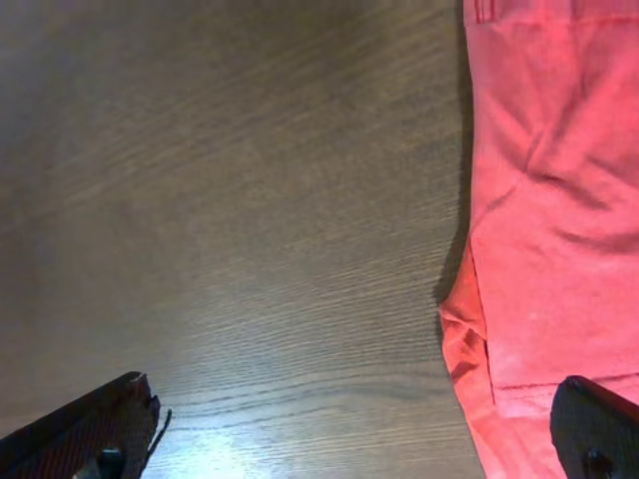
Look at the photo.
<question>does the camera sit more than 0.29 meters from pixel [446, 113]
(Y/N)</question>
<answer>N</answer>
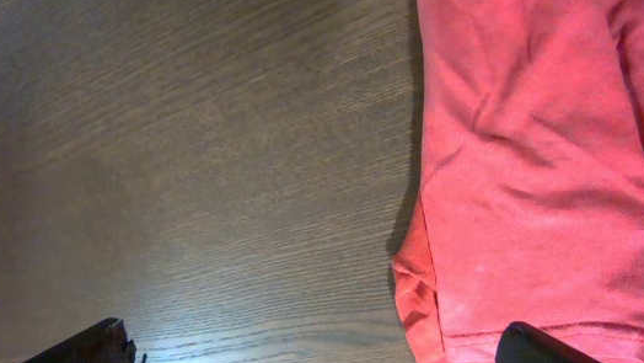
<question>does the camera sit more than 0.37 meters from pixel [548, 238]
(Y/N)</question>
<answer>N</answer>
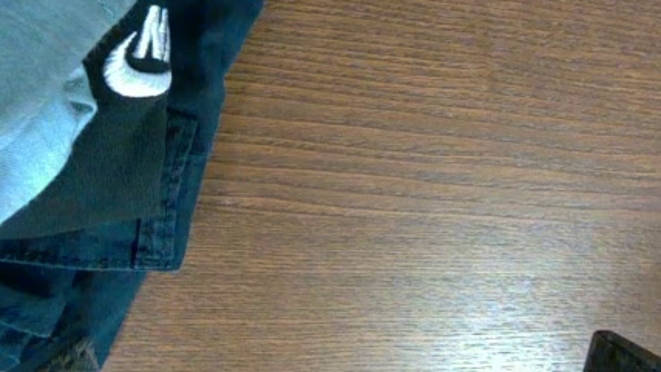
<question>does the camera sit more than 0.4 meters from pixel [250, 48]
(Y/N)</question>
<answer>N</answer>
